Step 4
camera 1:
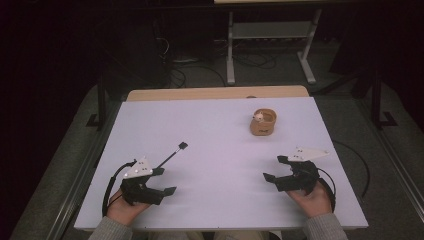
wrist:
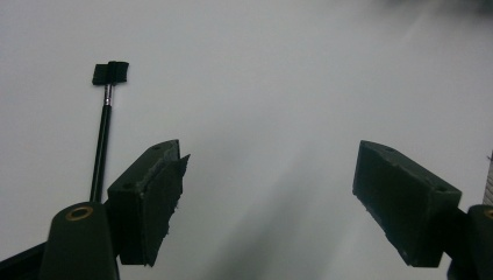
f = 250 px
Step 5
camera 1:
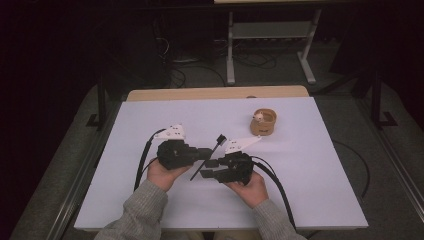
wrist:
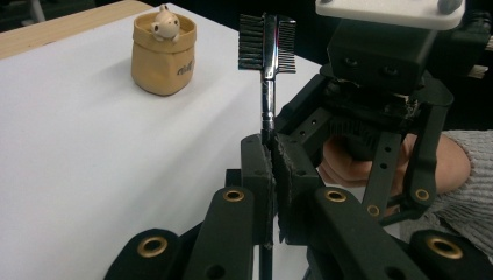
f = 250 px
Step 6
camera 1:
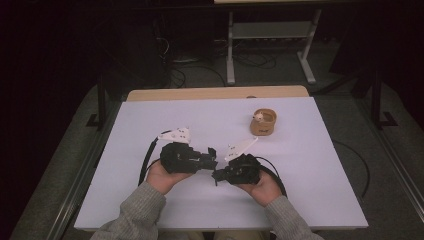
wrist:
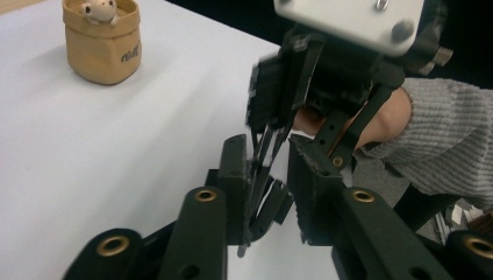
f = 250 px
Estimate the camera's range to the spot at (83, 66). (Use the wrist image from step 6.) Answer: 11.1 inches
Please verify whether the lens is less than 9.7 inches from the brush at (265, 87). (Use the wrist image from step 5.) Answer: yes
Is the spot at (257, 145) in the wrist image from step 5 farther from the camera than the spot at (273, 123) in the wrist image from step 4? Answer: no
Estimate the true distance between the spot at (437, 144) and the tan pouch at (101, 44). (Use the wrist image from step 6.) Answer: 13.5 inches
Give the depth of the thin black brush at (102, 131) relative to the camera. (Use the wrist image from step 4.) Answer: 6.6 inches
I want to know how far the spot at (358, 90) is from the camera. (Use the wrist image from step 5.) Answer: 6.6 inches
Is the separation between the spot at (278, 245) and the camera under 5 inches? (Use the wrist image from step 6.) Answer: no
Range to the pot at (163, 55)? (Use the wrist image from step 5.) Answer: 11.3 inches
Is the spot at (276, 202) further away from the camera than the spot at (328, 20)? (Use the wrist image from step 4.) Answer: no
